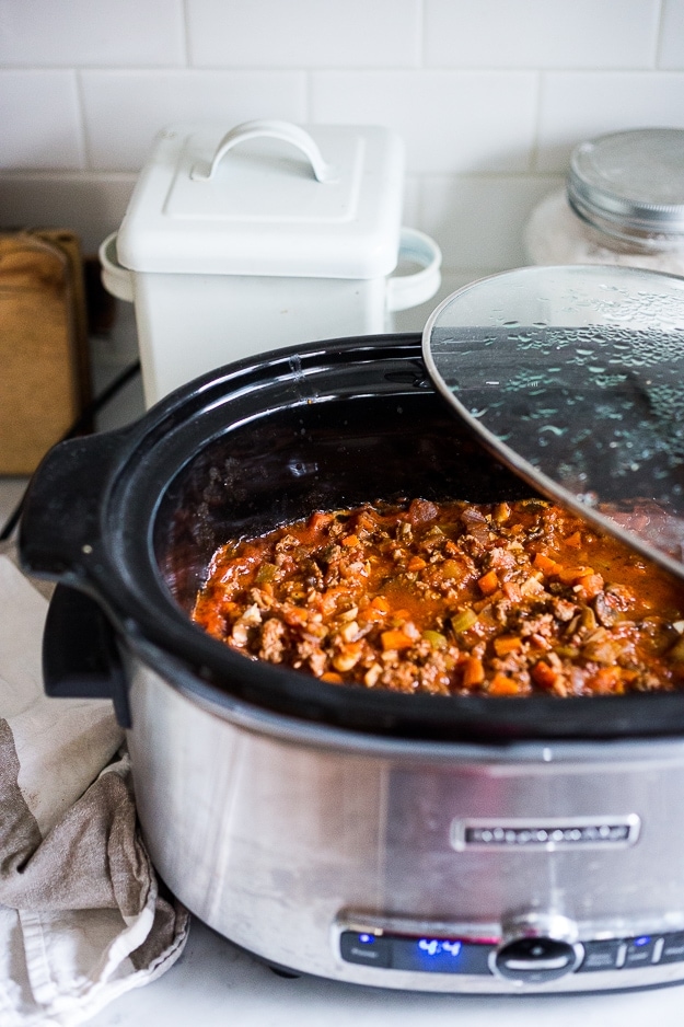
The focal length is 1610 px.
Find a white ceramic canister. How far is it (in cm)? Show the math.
Location: (264, 245)
Edge pixels: (109, 288), (402, 203)
Span in pixels = √((402 − 109)² + (288 − 203)²) = 305 px
True span ≈ 19.9 cm
Distance from the camera = focal length × true span ÷ span in pixels = 1610 × 19.9 ÷ 305 = 105.0 cm
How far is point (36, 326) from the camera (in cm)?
121.0
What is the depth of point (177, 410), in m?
0.943
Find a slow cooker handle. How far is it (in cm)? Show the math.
Location: (69, 508)
Edge pixels: (47, 577), (91, 436)
Span in pixels = √((91 − 47)² + (577 − 436)²) = 148 px
True span ≈ 7.8 cm
Distance from the camera = focal length × true span ÷ span in pixels = 1610 × 7.8 ÷ 148 = 84.9 cm
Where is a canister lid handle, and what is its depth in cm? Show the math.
Location: (271, 134)
Edge pixels: (195, 164), (317, 147)
Span in pixels = √((317 − 195)² + (164 − 147)²) = 123 px
True span ≈ 8.1 cm
Distance from the camera = focal length × true span ÷ span in pixels = 1610 × 8.1 ÷ 123 = 106.0 cm
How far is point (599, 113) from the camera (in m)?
1.204
